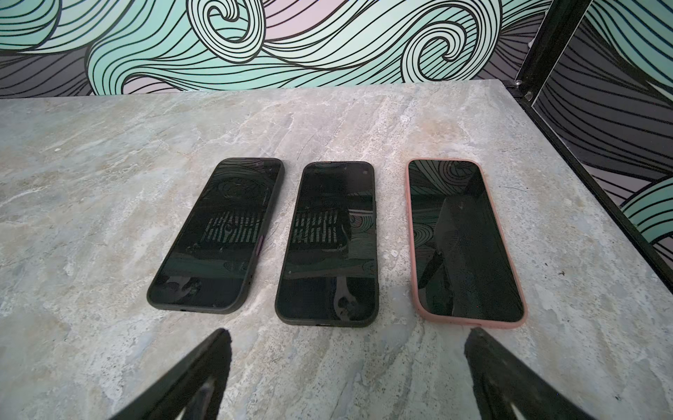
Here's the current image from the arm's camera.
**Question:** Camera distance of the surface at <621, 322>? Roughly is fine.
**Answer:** 6 inches.

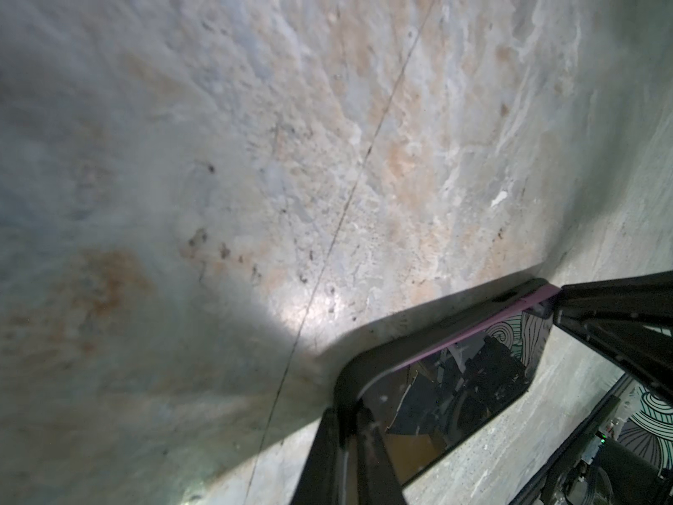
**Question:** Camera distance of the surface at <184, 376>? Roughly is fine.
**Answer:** 3 inches.

